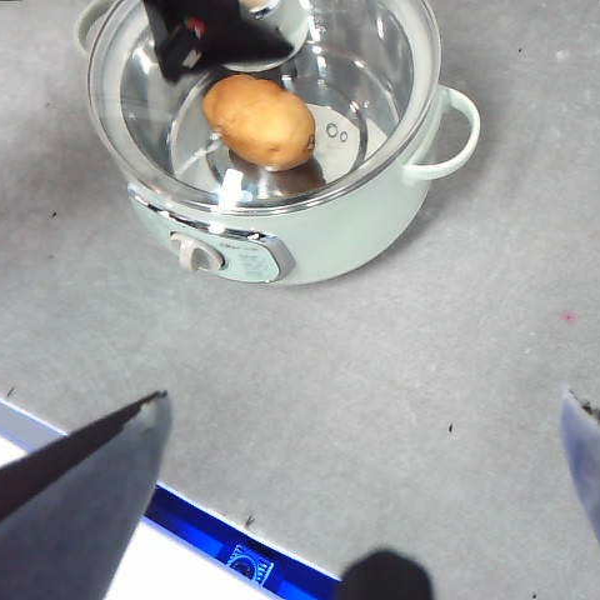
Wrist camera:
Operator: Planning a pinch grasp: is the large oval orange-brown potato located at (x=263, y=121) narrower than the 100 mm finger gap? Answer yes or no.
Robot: Yes.
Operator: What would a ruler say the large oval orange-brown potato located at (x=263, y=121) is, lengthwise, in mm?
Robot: 90
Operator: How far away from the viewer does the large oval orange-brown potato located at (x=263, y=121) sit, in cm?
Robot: 40.3
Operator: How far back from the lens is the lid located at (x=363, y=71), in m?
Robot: 0.468
